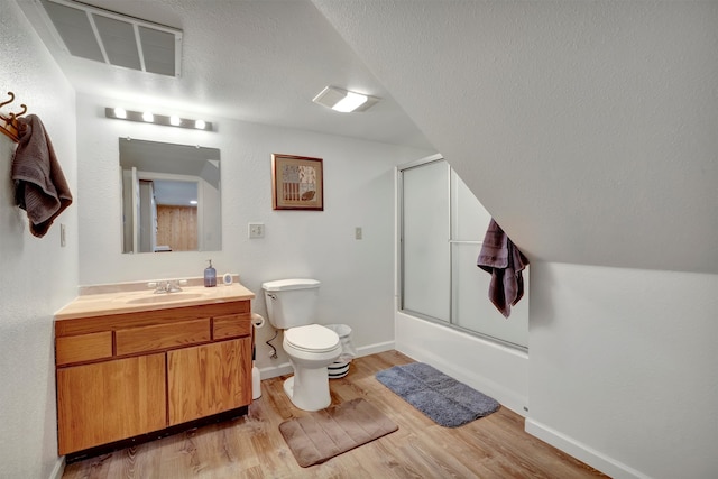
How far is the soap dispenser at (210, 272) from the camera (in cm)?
233.5
